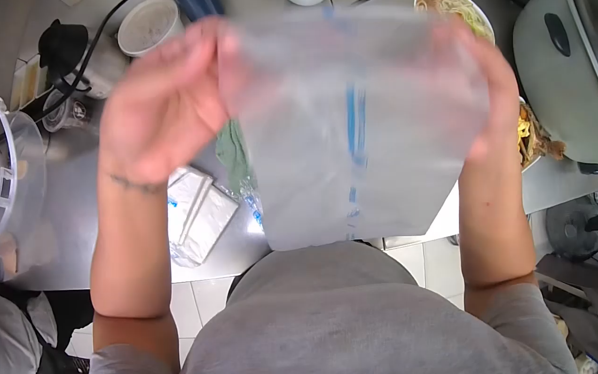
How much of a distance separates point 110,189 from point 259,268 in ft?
0.74

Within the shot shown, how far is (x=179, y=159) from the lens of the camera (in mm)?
181

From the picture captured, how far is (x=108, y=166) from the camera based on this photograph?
16.5cm

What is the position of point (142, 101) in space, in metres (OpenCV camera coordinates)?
(-0.085, -0.048, 0.136)

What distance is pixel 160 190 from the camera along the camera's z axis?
0.20 metres

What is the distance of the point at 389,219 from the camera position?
0.25m

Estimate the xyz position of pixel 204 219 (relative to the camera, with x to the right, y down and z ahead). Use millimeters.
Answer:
(-172, 58, 506)

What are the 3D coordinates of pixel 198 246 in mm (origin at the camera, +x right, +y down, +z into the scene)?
(-188, 109, 508)

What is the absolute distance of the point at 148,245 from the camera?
21.6 cm

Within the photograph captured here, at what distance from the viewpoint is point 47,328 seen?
57.3 centimetres

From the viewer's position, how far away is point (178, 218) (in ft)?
1.61

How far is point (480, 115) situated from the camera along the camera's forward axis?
135 millimetres

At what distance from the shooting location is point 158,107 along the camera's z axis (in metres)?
0.15
